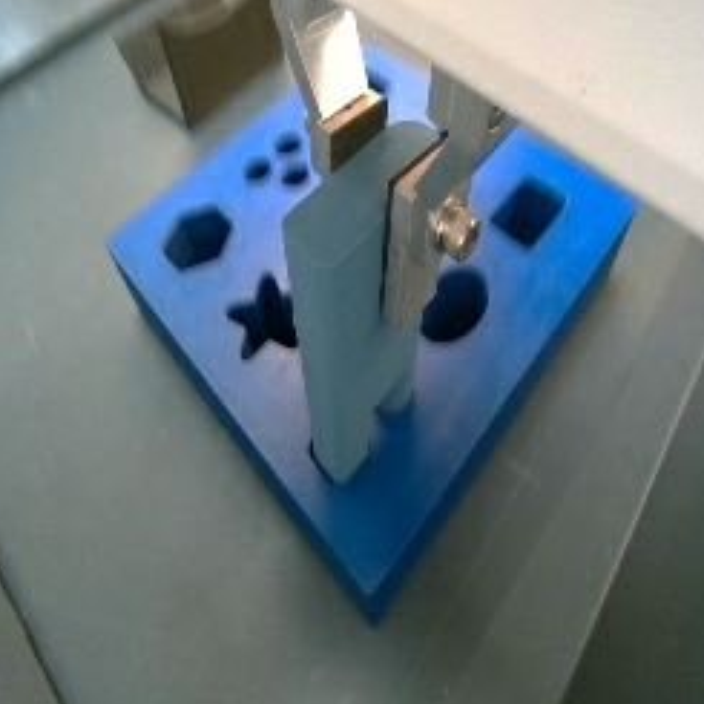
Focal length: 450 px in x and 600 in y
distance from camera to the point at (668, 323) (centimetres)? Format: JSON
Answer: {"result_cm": 28.1}
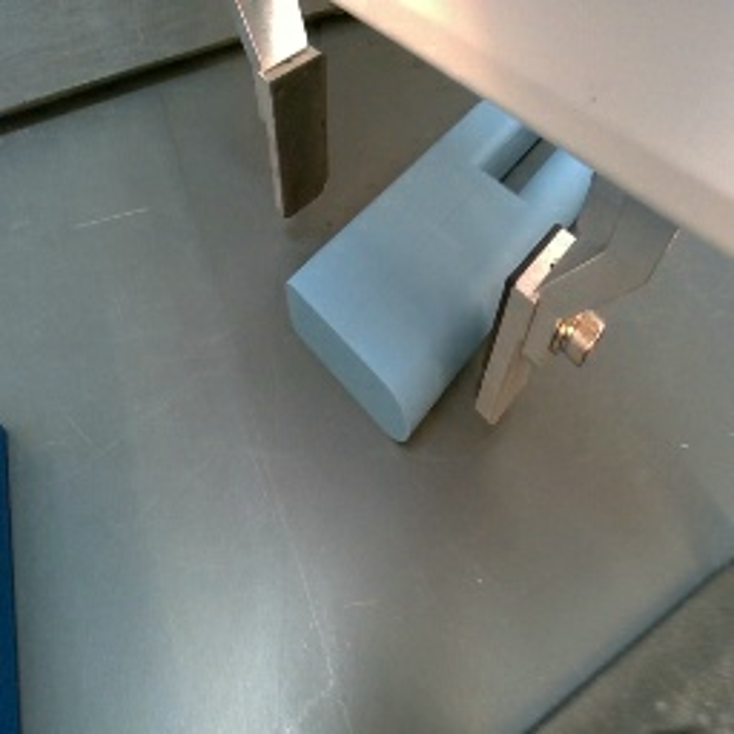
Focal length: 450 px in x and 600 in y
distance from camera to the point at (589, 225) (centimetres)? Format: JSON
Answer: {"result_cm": 9.6}
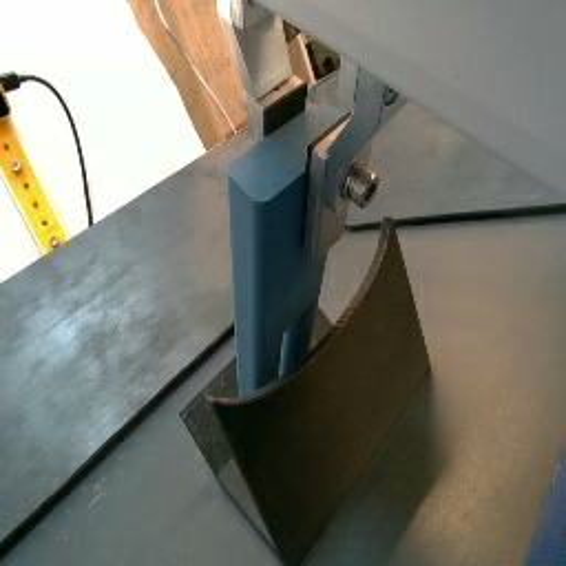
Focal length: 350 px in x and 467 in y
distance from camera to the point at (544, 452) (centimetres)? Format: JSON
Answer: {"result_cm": 14.2}
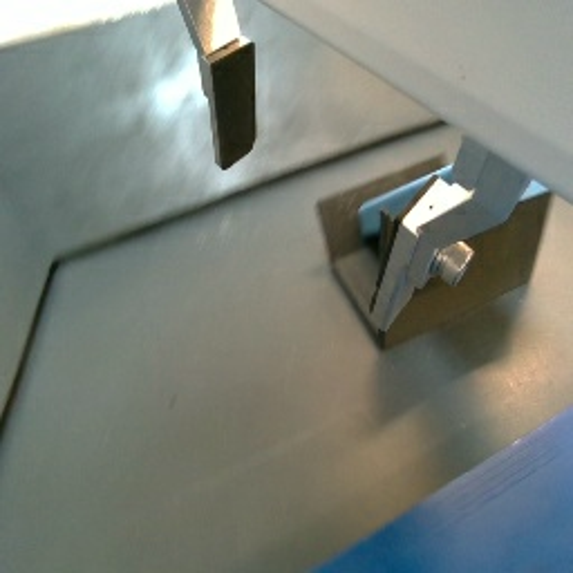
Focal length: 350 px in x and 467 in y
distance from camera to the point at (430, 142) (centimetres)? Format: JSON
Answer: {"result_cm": 41.3}
